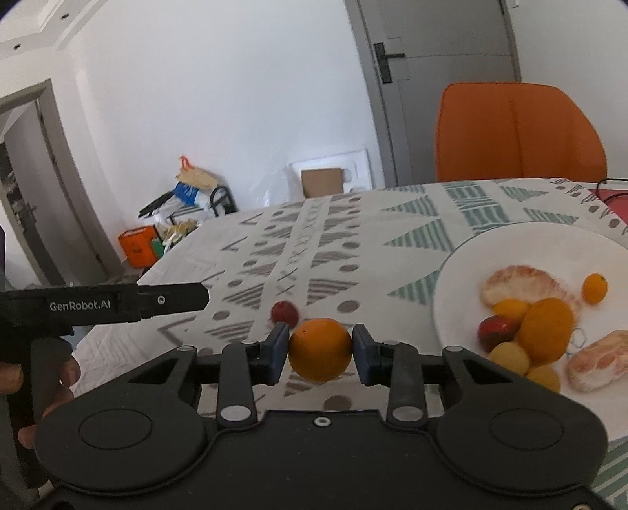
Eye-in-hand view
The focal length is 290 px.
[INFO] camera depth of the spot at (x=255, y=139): 155 centimetres
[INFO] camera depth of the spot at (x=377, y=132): 139 centimetres
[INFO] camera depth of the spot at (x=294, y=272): 33 centimetres
